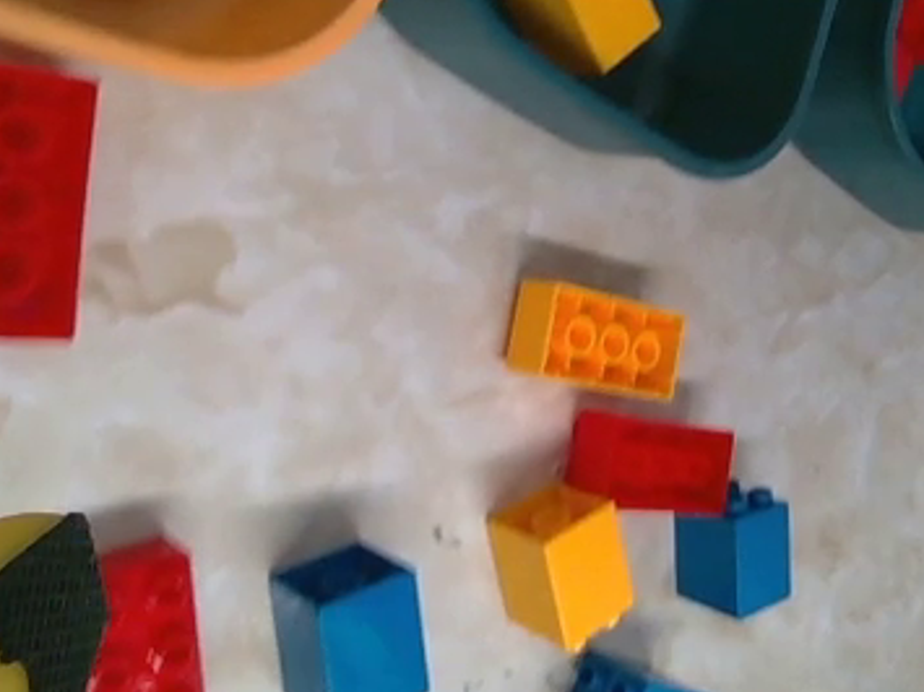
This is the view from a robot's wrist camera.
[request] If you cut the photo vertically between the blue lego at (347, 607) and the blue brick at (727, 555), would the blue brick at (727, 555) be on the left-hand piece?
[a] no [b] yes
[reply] [a] no
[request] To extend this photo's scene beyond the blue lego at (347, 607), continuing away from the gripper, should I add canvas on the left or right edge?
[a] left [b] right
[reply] [a] left
